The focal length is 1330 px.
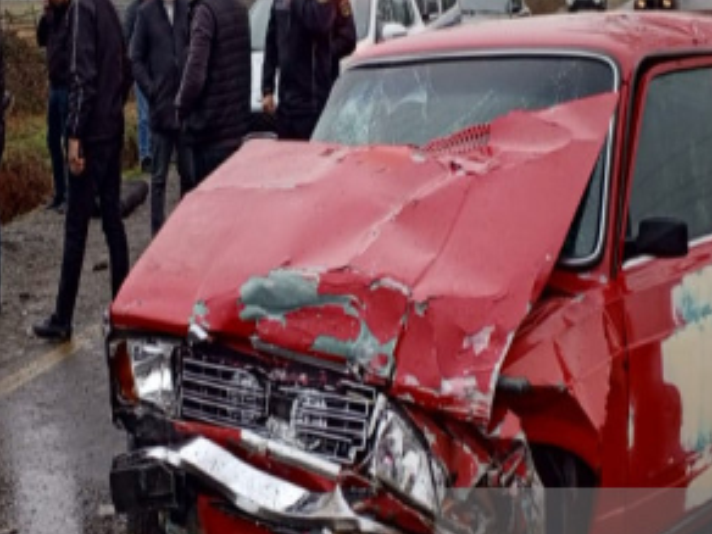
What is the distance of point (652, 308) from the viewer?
3.85 m

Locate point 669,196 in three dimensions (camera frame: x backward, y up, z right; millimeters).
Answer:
(-4234, 220, 972)

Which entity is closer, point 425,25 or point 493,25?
point 493,25

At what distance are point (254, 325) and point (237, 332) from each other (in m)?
0.06

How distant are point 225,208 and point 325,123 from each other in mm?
830

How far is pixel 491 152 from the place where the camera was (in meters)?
4.05

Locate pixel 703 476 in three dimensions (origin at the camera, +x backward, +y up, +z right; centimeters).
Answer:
(-415, -64, 106)

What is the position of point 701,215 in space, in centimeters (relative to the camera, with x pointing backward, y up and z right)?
(-435, 16, 110)

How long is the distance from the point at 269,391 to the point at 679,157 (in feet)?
5.40

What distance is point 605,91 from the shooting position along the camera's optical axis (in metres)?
4.17

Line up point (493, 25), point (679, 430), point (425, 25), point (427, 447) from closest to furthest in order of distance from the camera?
point (427, 447), point (679, 430), point (493, 25), point (425, 25)

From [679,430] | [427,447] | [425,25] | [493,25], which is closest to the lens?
[427,447]

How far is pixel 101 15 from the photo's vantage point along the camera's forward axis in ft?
25.5

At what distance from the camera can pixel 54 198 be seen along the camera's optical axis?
13248 millimetres

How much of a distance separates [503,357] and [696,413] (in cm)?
104

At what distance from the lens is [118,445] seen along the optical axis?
6.43 meters

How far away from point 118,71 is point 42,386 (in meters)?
1.93

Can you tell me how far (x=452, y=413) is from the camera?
10.5 feet

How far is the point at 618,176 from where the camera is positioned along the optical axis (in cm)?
395

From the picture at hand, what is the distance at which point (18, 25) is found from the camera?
34.1 metres

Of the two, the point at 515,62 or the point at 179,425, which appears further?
the point at 515,62

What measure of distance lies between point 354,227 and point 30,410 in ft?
11.9

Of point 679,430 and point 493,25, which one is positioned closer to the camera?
point 679,430
